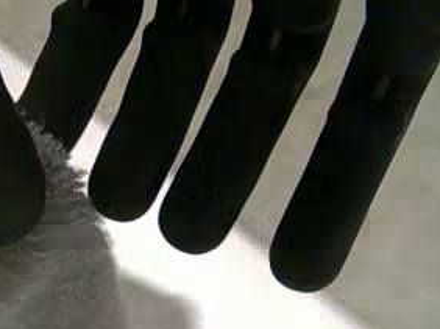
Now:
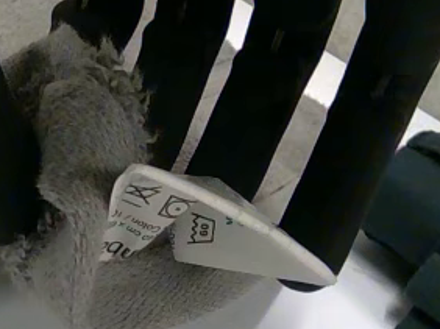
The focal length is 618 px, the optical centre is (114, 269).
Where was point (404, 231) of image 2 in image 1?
out of view
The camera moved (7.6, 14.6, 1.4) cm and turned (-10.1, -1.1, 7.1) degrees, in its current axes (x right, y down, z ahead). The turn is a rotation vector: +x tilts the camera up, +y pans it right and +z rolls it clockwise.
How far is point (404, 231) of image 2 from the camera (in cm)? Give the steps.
In image 1: out of view, so can't triangulate
Depth by eye ≈ 23.6 cm
